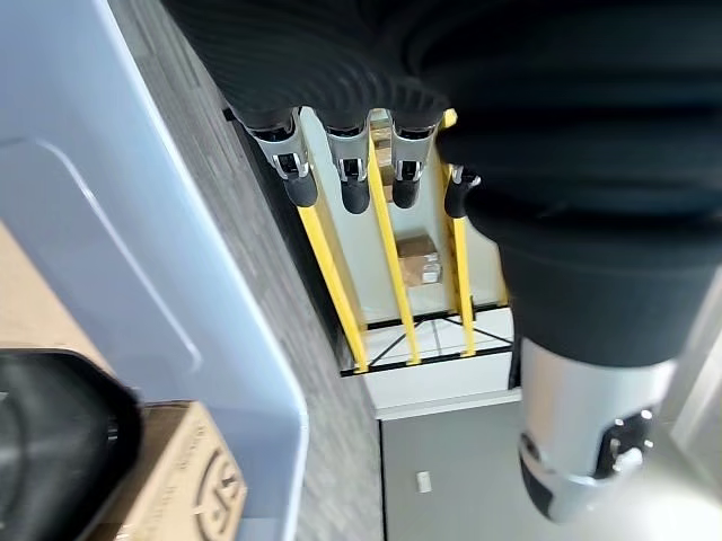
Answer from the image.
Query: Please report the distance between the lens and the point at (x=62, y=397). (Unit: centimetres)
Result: Around 14.5 centimeters.
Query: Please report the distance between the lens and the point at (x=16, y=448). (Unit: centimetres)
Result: Around 12.6 centimeters.
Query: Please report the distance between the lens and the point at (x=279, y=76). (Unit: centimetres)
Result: Around 7.6 centimeters.
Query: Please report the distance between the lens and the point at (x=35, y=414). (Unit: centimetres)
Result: Around 13.3 centimeters.
